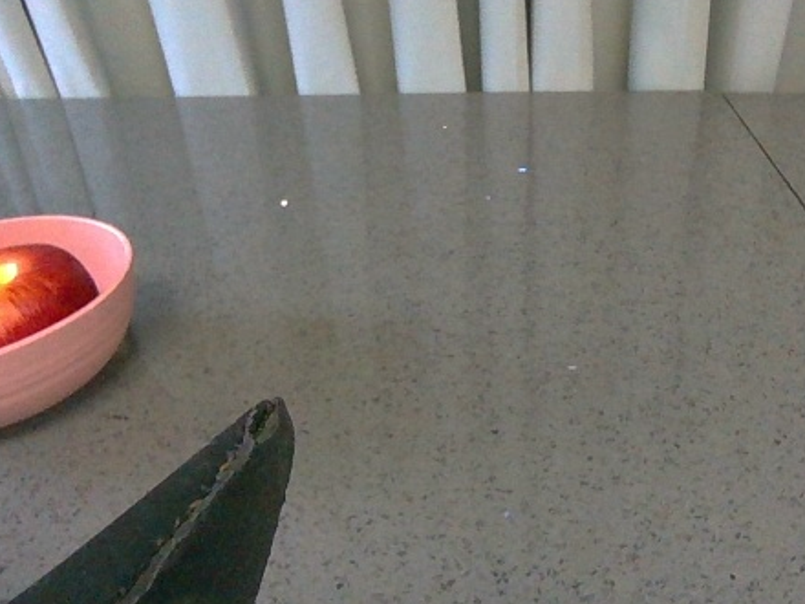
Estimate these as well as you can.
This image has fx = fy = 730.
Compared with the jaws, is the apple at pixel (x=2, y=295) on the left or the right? Left.
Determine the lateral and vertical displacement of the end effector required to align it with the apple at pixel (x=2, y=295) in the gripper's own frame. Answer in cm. Left: 22.8 cm / down: 10.5 cm.
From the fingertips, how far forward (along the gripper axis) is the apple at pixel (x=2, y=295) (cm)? 18.6 cm.
